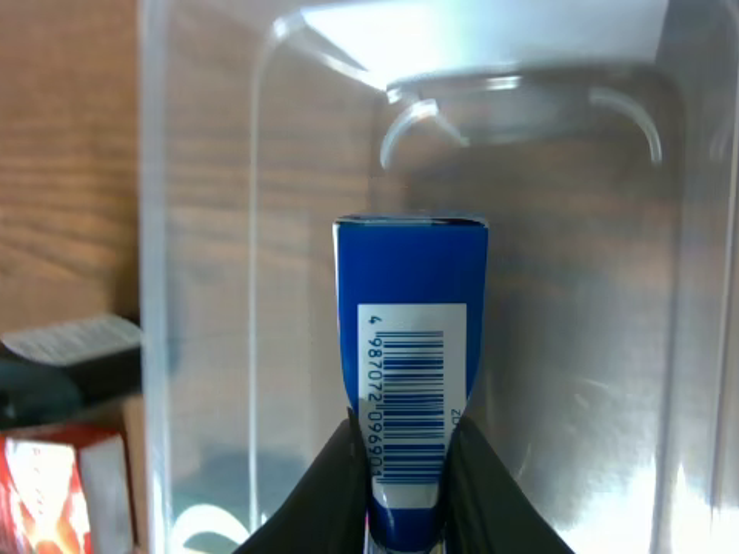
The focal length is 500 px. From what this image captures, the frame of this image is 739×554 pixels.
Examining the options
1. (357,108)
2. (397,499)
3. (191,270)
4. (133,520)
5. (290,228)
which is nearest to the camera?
(397,499)

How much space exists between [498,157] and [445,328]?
0.120 m

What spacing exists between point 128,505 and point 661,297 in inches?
11.23

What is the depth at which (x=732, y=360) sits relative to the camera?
0.489ft

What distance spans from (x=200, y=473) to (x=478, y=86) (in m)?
0.226

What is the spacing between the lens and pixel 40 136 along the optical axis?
0.959 feet

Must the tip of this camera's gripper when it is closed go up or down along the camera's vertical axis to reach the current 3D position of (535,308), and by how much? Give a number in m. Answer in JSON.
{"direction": "up", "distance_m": 0.023}

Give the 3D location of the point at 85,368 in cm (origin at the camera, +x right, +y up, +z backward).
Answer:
(-11.9, -3.8, -21.8)

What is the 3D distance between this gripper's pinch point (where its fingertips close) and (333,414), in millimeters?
131

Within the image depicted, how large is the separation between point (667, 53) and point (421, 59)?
0.275ft

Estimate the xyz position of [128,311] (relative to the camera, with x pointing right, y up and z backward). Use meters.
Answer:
(-0.127, -0.018, -0.274)

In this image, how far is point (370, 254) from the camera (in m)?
0.074

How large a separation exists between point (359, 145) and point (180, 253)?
110 millimetres

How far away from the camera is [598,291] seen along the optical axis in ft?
0.542

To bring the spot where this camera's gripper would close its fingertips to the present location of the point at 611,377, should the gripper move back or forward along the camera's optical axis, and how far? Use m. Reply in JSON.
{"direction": "forward", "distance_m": 0.071}

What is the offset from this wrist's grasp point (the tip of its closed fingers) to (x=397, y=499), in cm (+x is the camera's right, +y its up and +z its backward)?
(-0.2, 0.0, 1.8)

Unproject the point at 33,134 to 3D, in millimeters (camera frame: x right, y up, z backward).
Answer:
(-190, 81, -296)

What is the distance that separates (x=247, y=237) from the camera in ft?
0.765

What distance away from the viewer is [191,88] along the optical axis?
23.9 centimetres

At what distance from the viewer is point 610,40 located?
0.157 metres

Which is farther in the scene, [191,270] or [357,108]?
[191,270]

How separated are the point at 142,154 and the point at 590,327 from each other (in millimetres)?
224

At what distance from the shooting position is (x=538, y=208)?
0.172 m

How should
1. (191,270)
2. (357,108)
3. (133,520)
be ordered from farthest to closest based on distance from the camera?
(133,520), (191,270), (357,108)

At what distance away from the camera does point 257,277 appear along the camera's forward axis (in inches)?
9.15

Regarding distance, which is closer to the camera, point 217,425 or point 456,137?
point 456,137

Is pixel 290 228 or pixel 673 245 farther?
pixel 290 228
